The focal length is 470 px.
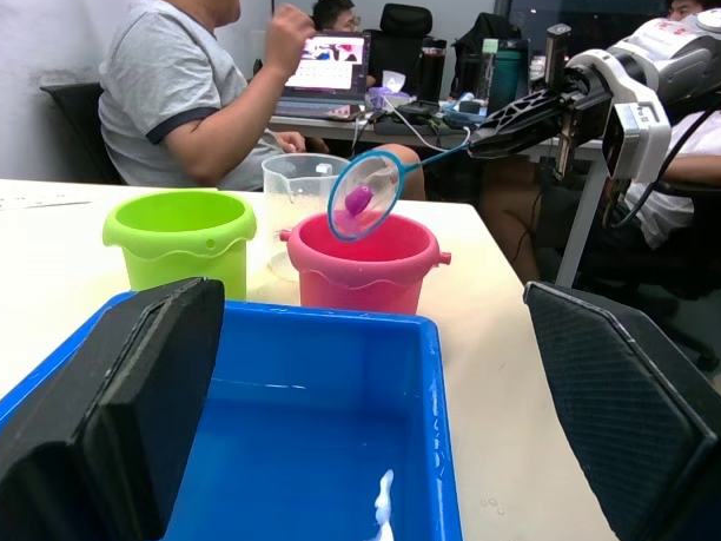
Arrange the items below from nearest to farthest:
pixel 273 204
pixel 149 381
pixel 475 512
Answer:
pixel 149 381 → pixel 475 512 → pixel 273 204

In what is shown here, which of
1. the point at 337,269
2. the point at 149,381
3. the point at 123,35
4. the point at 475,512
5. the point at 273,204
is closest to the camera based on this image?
the point at 149,381

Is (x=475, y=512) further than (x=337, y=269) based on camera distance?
No

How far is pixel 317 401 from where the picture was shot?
0.299m

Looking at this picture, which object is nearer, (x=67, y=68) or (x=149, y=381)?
(x=149, y=381)

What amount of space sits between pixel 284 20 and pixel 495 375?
789 millimetres

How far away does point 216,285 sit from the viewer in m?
0.092

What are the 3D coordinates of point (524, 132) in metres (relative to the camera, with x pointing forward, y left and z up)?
(0.349, -0.124, 0.105)

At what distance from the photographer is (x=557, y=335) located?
0.085 metres

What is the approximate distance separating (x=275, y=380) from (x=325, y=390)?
0.109ft

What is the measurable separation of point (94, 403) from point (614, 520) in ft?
0.243

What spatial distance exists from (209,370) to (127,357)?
28mm

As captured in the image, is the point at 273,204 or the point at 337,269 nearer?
the point at 337,269

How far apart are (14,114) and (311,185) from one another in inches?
31.34

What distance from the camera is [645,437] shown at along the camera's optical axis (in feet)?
0.204

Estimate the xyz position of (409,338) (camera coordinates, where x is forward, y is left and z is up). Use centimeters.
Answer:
(28.2, -2.9, -4.1)

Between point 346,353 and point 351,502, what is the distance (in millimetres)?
84

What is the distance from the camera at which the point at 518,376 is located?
361 millimetres

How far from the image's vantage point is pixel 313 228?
40.1cm

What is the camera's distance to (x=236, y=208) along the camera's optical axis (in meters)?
0.441

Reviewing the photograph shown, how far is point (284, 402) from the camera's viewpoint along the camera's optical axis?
0.301 metres

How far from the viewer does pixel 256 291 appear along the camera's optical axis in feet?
1.532

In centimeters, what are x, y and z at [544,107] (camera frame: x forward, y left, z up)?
(34.4, -13.8, 12.2)
